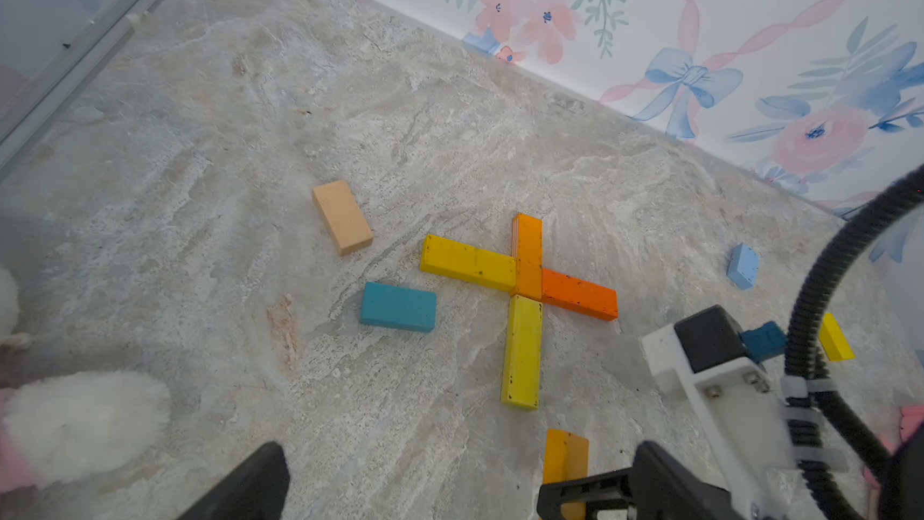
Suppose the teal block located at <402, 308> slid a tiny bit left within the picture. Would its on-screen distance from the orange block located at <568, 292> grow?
yes
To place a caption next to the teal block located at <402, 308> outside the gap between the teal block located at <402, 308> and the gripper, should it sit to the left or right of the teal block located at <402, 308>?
left
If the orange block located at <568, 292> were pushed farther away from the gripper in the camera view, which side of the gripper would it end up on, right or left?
right
